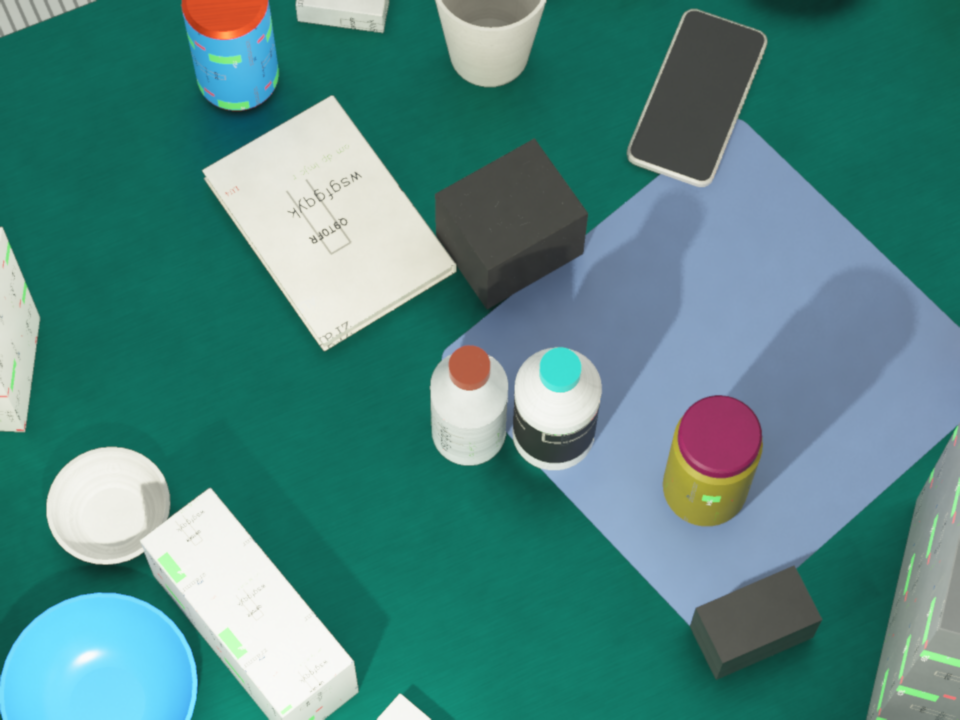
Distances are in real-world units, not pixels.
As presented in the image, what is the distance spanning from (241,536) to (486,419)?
0.640ft

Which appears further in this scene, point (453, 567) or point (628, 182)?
point (628, 182)

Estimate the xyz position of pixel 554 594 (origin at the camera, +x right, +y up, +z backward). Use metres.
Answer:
(0.055, -0.174, -1.759)

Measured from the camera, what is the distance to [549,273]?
185.6cm

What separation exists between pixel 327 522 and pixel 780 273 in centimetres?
40.6

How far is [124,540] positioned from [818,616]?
51.5 cm

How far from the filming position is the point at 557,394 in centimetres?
169.6

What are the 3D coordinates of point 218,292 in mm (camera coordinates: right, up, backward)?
(-204, 53, -1849)

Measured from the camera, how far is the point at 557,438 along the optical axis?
1731mm

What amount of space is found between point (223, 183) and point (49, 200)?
140mm

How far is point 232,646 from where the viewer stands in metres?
1.652

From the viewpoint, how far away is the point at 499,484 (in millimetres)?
1791

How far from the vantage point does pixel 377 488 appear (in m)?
1.789

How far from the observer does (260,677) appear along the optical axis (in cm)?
164.4

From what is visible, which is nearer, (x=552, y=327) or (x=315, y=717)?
(x=315, y=717)

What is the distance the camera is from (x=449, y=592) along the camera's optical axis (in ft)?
5.770
